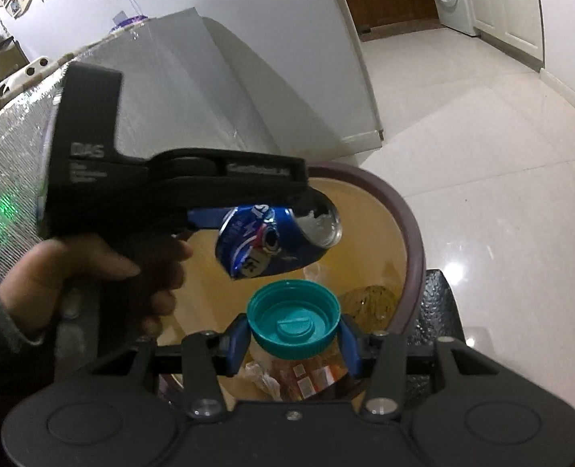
> how much deeper in the frame is pixel [173, 185] than pixel [138, 352]
Give it in metres.
Pixel [173, 185] is 0.033 m farther back.
> how much deeper in the frame is pixel [279, 51] than pixel [182, 67]
Give it in metres.
Pixel [279, 51] is 0.294 m farther back.
> how much deeper in the frame is pixel [488, 79] than pixel [121, 142]
Give it in metres.
Pixel [488, 79] is 0.788 m farther back.
> Depth of pixel [491, 206] from the viewer? Give it in metres.
I'd estimate 0.742 m.
